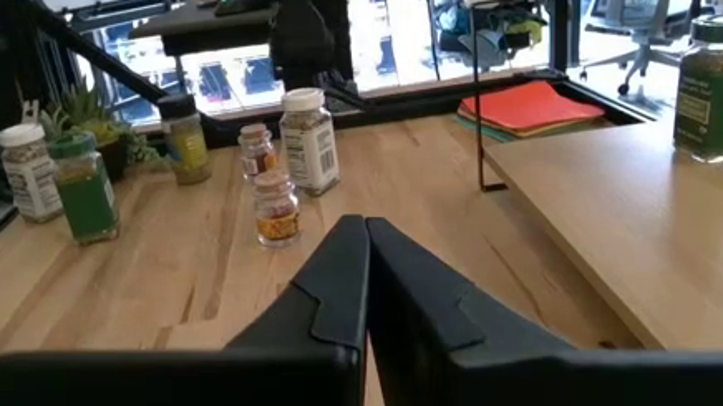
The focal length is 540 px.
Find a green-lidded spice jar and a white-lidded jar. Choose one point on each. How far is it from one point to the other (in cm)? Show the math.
Green-lidded spice jar: pixel (181, 120), depth: about 64.2 cm
White-lidded jar: pixel (30, 168), depth: about 58.5 cm
Difference in the image plane: about 16.1 cm
Depth difference = 64.2 - 58.5 = 5.7 cm
Total distance = sqrt(difference in the image plane^2 + depth difference^2) = sqrt(16.1^2 + 5.7^2) = 17.1 cm
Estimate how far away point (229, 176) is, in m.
0.663
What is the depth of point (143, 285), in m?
0.454
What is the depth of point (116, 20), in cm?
83.8
